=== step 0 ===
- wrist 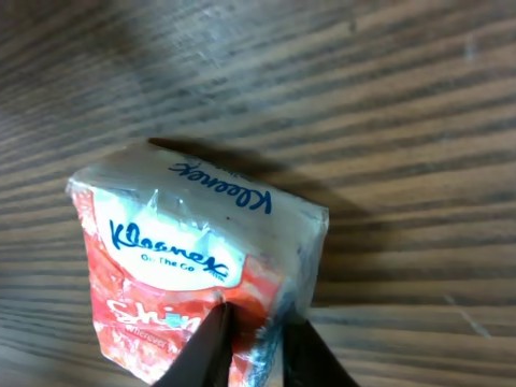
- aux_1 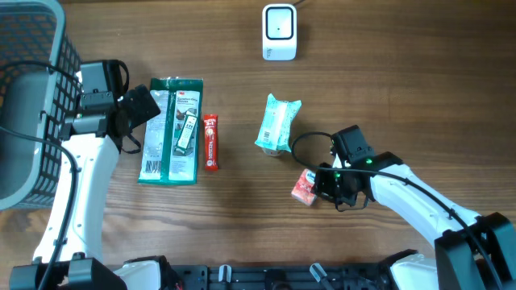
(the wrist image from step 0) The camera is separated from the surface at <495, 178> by 64 mm.
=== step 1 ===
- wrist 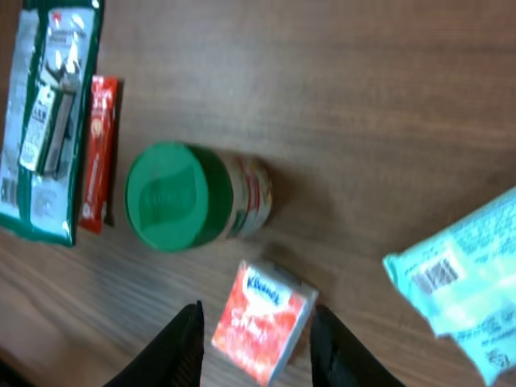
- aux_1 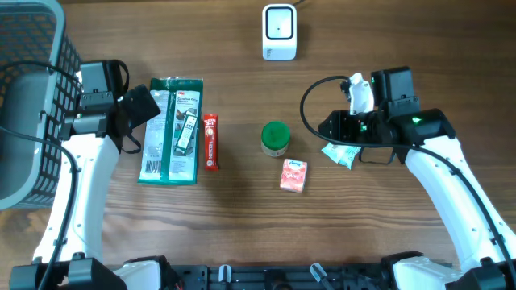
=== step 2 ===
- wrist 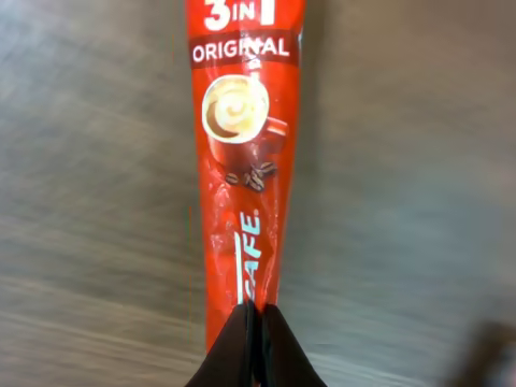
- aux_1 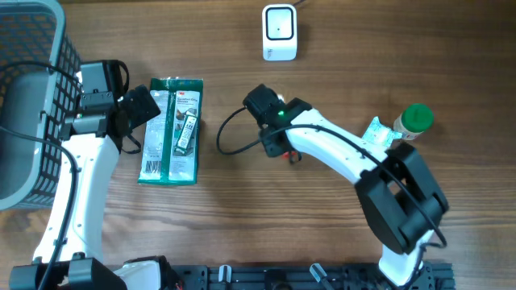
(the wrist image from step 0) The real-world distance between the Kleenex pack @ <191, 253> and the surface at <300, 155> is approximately 33 mm.
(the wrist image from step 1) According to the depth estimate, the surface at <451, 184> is 207 mm from the camera.
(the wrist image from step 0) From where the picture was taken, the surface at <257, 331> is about 81 mm away.
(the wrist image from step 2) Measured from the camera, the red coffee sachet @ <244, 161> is 79 mm away.
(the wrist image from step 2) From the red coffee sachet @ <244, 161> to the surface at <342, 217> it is 60 mm.
